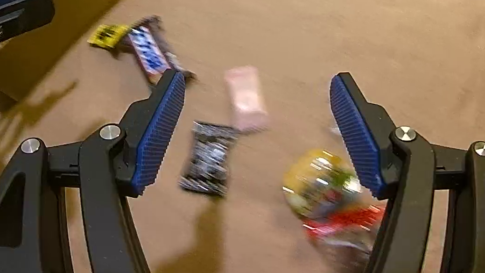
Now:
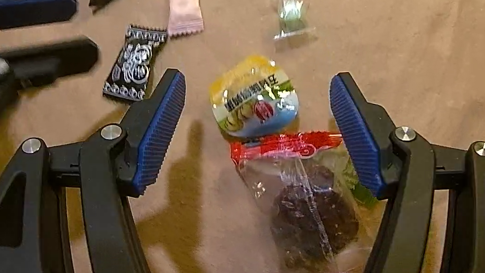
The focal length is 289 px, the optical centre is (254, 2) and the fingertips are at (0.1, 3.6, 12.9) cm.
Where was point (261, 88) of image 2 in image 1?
[327, 177]
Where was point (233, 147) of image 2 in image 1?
[308, 225]
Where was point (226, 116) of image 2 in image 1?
[304, 204]
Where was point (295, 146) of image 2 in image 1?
[359, 220]
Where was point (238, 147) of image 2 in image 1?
[312, 225]
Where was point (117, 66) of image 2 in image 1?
[191, 163]
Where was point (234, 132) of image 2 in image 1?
[310, 215]
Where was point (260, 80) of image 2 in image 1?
[326, 170]
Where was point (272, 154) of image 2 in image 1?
[339, 227]
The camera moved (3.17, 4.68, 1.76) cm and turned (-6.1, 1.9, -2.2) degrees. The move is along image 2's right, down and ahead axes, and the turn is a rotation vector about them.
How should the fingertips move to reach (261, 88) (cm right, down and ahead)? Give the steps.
Match in image 1: (327, 177)
Lens distortion: too large to triangulate
Depth ≈ 13.4 cm
Right of the camera = (x − centre x) × depth / focal length = (261 − 254) × 13.4 / 289 = 0.3 cm
Down from the camera = (y − centre y) × depth / focal length = (88 − 2) × 13.4 / 289 = 4.0 cm
From the fingertips = (right, down, depth) − fingertips = (0.3, 4.0, 13.4) − (0.1, 3.6, 12.9) = (0.2, 0.4, 0.5) cm
Is that point where the fingertips would close? yes
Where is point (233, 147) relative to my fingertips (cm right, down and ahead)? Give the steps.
Match in image 1: (308, 225)
Lens distortion: too large to triangulate
Depth ≈ 12.0 cm
Right of the camera ≈ -1.0 cm
Down from the camera ≈ 6.7 cm
From the fingertips = (right, down, depth) − fingertips = (-1.0, 6.7, 12.0) − (0.1, 3.6, 12.9) = (-1.1, 3.1, -0.9) cm
Is that point where the fingertips would close? no
